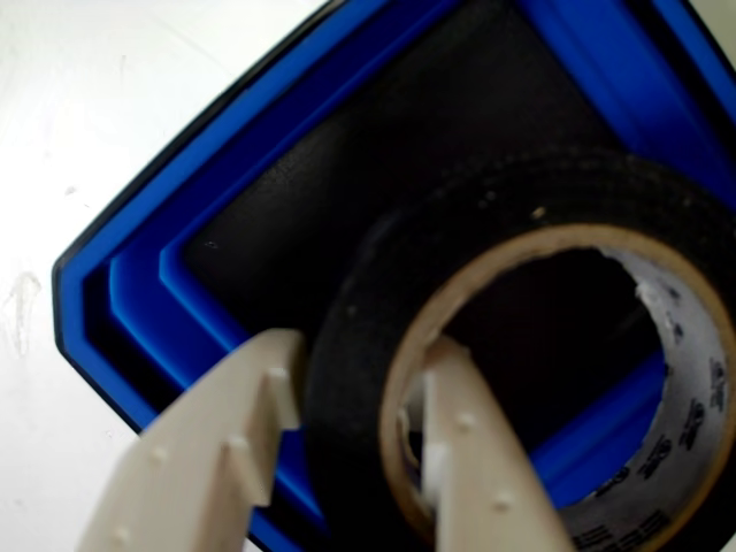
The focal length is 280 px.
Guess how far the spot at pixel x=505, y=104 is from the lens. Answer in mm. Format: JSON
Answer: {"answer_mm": 143}
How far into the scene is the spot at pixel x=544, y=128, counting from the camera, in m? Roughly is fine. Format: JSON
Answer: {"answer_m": 0.14}
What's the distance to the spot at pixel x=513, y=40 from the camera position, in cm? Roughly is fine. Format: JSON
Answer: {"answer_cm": 14}
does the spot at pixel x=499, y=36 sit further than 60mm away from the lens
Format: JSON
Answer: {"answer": true}
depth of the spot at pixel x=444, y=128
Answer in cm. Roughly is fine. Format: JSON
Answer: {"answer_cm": 15}
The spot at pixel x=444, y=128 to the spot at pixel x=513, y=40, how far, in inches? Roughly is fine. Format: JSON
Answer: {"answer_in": 2}
